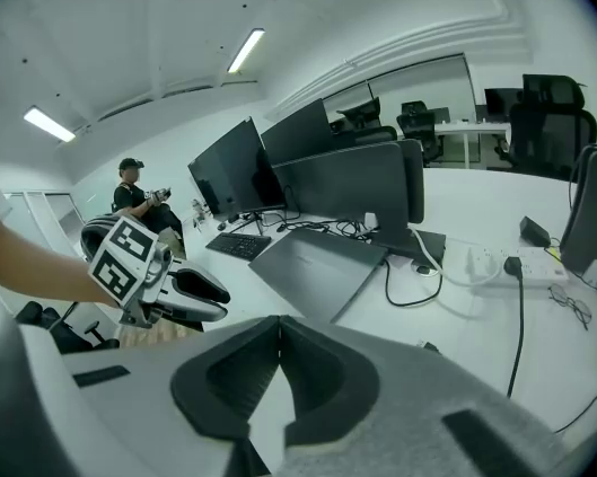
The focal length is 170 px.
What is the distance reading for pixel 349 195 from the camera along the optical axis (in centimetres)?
54.1

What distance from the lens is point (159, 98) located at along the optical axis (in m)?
2.49

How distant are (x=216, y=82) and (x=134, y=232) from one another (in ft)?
17.91

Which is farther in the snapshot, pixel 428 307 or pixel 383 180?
pixel 383 180

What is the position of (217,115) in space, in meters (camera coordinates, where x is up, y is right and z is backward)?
(3.151, -2.000, -3.415)

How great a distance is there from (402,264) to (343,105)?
13.905ft

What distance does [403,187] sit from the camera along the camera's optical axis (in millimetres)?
393

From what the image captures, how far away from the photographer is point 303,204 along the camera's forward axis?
76.9 centimetres

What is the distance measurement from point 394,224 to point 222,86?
550.6 centimetres

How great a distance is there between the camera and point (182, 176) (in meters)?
3.18

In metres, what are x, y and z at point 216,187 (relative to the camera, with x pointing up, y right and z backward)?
(0.280, -0.448, -0.839)

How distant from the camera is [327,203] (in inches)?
25.17

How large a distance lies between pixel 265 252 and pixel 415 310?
0.49 meters

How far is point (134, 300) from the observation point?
0.15 metres

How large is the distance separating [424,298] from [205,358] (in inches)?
15.30

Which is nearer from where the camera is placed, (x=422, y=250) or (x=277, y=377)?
(x=277, y=377)

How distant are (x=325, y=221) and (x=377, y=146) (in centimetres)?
34.5

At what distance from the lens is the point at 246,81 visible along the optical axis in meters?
3.69

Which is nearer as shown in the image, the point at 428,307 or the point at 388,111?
the point at 428,307

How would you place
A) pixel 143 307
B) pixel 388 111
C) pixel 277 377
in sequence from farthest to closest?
pixel 388 111, pixel 277 377, pixel 143 307

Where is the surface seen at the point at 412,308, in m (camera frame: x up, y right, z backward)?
(-0.136, 0.225, -0.293)

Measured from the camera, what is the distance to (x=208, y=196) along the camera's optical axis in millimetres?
940

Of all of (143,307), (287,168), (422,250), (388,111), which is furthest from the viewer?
(388,111)
